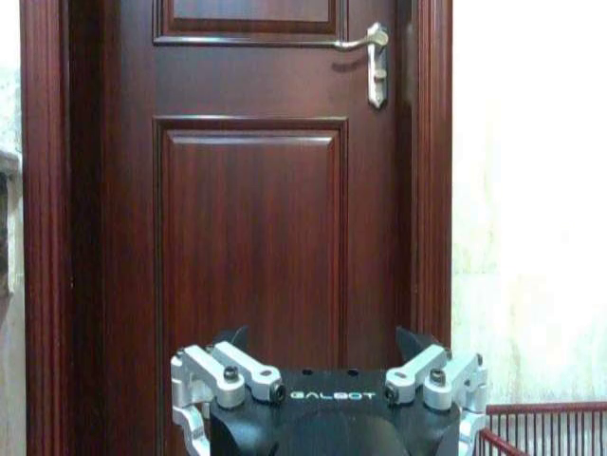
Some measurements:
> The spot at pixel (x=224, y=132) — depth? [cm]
74.3 centimeters
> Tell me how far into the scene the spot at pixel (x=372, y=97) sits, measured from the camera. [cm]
73.6 centimeters
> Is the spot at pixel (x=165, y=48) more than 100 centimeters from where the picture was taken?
nope
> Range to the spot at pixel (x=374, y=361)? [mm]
763 millimeters
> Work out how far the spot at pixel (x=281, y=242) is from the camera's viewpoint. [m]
0.752 meters
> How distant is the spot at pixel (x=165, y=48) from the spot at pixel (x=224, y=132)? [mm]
206 millimeters
